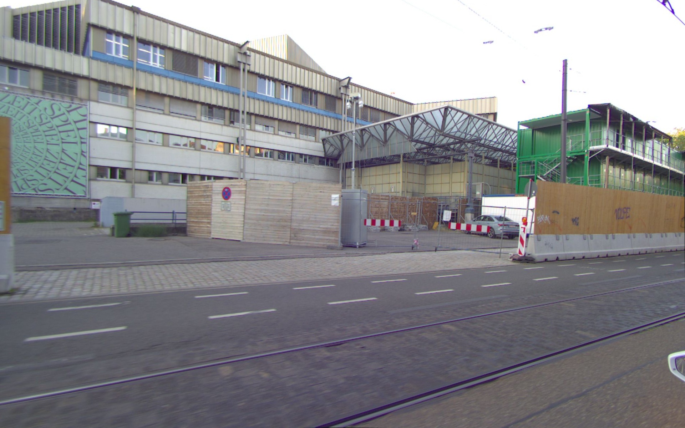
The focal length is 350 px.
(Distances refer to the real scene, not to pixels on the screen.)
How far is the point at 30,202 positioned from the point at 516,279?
1147 inches

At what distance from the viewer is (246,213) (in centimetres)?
1451

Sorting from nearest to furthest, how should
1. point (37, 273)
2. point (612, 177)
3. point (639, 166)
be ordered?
point (37, 273)
point (612, 177)
point (639, 166)

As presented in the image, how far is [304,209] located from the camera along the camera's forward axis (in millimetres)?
14218

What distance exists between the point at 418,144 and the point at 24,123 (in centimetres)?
3011

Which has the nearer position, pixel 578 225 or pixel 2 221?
pixel 2 221

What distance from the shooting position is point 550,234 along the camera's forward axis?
1405 cm

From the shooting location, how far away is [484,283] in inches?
323

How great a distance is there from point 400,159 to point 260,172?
1339 cm

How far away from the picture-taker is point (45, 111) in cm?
2360

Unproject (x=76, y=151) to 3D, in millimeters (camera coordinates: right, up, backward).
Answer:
(-18867, 4378, -24703)

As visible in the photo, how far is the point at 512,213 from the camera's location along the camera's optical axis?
25.0 m

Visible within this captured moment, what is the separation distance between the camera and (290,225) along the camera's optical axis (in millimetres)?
14263

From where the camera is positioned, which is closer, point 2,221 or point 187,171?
point 2,221

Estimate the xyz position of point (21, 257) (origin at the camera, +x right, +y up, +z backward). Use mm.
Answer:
(-8473, -1022, -9200)

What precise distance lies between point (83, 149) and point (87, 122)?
2.00 metres

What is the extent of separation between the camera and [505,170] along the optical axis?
36903 millimetres

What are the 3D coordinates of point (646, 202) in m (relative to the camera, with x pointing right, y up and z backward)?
(15.81, 0.71, -18.43)

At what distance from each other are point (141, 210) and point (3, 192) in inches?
559

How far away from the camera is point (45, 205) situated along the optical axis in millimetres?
21906

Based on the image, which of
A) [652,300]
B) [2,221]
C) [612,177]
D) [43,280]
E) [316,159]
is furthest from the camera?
[316,159]

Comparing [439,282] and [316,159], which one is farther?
[316,159]

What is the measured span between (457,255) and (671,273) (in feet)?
20.6
